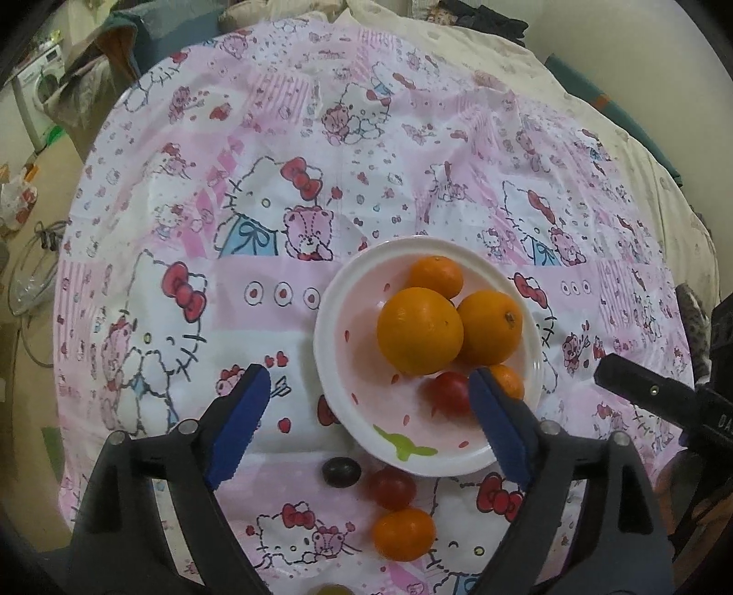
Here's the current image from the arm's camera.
The distance from the camera to the point at [348, 375] is 192 millimetres.
The point at [281, 349] is at a depth of 186 millimetres.
The point at [355, 531] sits 146 millimetres from the camera.
Of the point at [211, 160] and the point at [539, 99], the camera is closer to the point at [211, 160].
Measured in 3D, the distance from the point at [355, 531] to the point at [281, 349] is 144 millimetres.
Comparing the point at [381, 78] with the point at [560, 436], the object at greater depth is the point at [381, 78].
